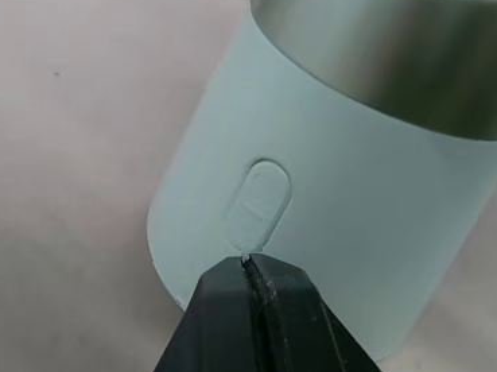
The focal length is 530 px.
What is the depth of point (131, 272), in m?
0.135
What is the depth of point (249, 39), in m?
0.105
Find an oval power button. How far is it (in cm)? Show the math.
Pixel: (257, 200)
Endpoints: (235, 248), (279, 165)
Span in the image = sqrt((279 - 235)**2 + (248 - 165)**2) = 94 px
Real span ~ 1.9 cm
Depth = focal length * real span / span in the image = 530 * 1.9 / 94 = 10.7 cm
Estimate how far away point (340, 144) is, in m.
0.095
